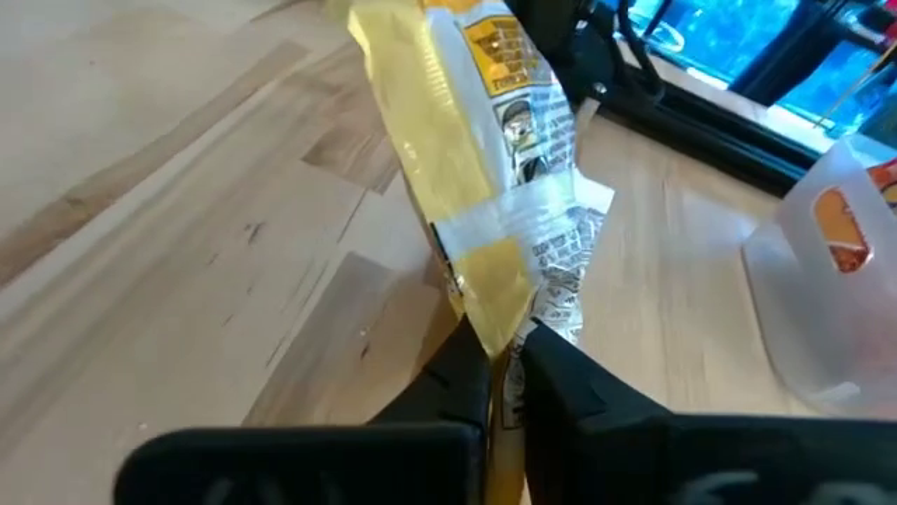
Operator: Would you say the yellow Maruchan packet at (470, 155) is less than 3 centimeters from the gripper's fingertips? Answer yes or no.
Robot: No
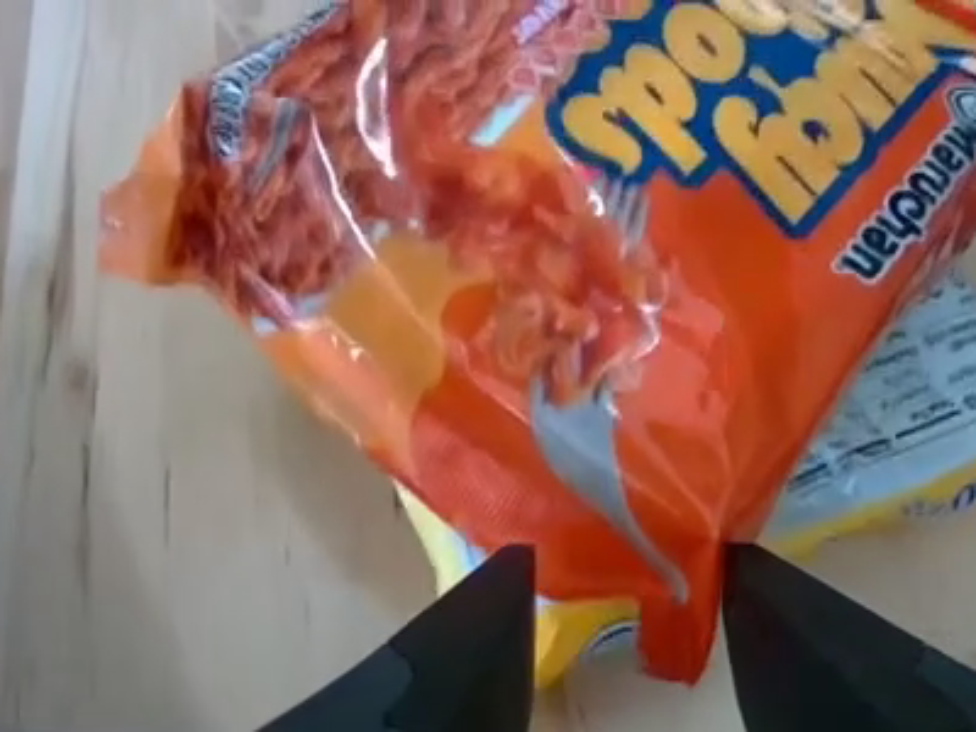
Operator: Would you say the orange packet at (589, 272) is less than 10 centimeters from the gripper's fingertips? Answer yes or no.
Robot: Yes
